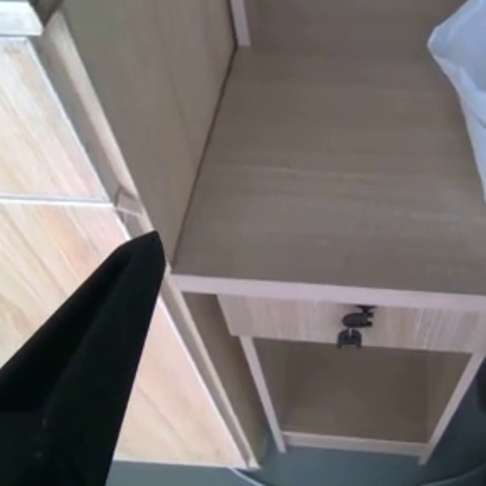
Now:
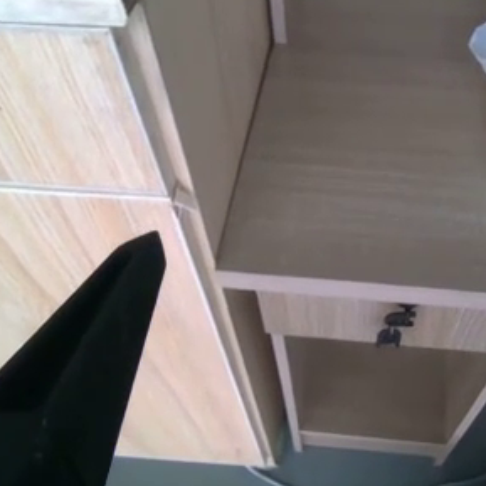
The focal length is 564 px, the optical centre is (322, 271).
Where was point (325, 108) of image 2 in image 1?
[286, 110]
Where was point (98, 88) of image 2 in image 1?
[25, 96]
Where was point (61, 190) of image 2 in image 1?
[5, 198]
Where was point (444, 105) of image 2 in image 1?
[406, 104]
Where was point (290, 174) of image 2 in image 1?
[248, 176]
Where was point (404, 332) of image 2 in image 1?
[364, 332]
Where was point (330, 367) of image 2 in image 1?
[312, 368]
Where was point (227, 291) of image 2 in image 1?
[187, 295]
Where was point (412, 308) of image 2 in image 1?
[370, 309]
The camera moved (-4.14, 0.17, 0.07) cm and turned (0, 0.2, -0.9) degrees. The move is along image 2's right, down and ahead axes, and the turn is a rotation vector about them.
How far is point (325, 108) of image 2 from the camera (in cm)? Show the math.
Same point in image 1: (286, 110)
Lens distortion: small
Corrected for the turn = (286, 110) rotated by (0, -0.2, 0.9) degrees = (287, 109)
Disparity in x = 287 - 325 = -38 px
Pixels from centre = 287 - 322 = -35 px
Depth = (focal length × move right - pixels from centre × move ahead) / disparity = (564 × (-4.14) - (-35) × 0.07) / (-38) = (-2334.96 - (-2.45)) / (-38) = -2332.51 / (-38) = 61.4 cm
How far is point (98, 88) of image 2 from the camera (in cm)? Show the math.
Same point in image 1: (25, 96)
Lens distortion: small
Corrected for the turn = (25, 96) rotated by (0, -0.2, 0.9) degrees = (25, 91)
Disparity in x = 25 - 98 = -73 px
Pixels from centre = 25 - 322 = -297 px
Depth = (focal length × move right - pixels from centre × move ahead) / disparity = (564 × (-4.14) - (-297) × 0.07) / (-73) = (-2334.96 - (-20.79)) / (-73) = -2314.17 / (-73) = 31.7 cm
